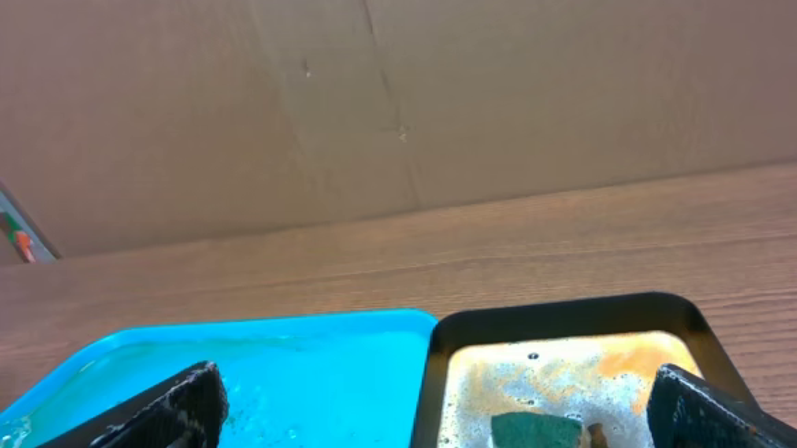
- how far in front of the tool tip is the green sponge, along the approach
(Unit: cm)
- 10.3 cm.
- In which direction and by how much should the end effector translate sideways to align with the green sponge, in cm?
- 5.8 cm to the right.
